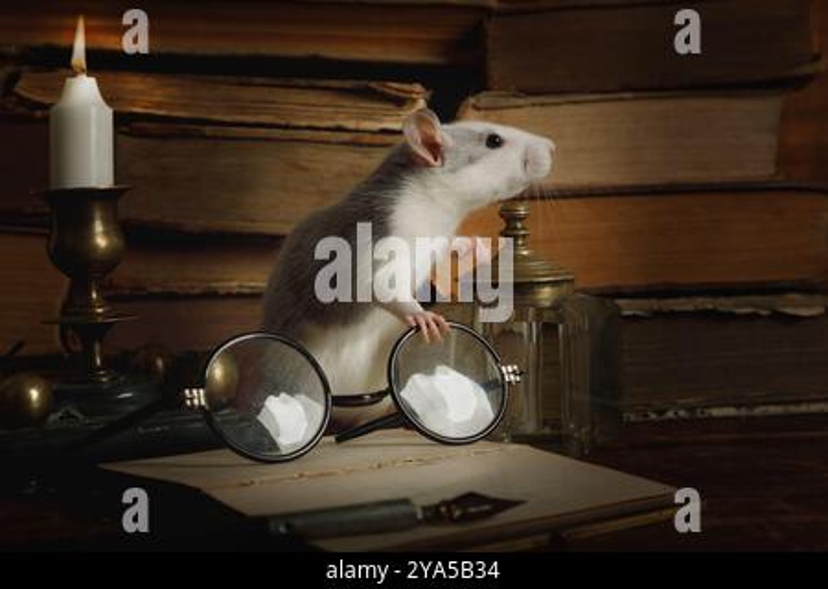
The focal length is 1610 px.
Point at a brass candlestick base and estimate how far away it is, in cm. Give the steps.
Pixel: (87, 271)
Opposite edges: (83, 188), (89, 383)
Apparent size = sqrt((89 - 83)^2 + (383 - 188)^2) = 195 px
Physical size: about 8.0 cm
Distance from the camera = focal length * physical size / apparent size = 1610 * 8.0 / 195 = 66.1 cm
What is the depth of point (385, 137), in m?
0.757
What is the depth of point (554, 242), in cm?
77.2
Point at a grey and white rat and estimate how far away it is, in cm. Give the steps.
Pixel: (400, 212)
Opposite edges: (304, 345), (492, 124)
Apparent size = sqrt((492 - 304)^2 + (345 - 124)^2) = 290 px
Physical size: about 12.4 cm
Distance from the camera = focal length * physical size / apparent size = 1610 * 12.4 / 290 = 68.8 cm
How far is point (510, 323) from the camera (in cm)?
72.3
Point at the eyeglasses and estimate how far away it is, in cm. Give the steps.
Pixel: (302, 400)
Opposite edges: (92, 437), (519, 378)
Apparent size = sqrt((519 - 92)^2 + (437 - 378)^2) = 431 px
Physical size: about 17.0 cm
Distance from the camera = focal length * physical size / apparent size = 1610 * 17.0 / 431 = 63.5 cm
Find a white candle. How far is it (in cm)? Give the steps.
Pixel: (81, 129)
Opposite edges: (80, 19), (81, 186)
Apparent size = sqrt((81 - 80)^2 + (186 - 19)^2) = 167 px
Physical size: about 6.9 cm
Distance from the camera = focal length * physical size / apparent size = 1610 * 6.9 / 167 = 66.5 cm
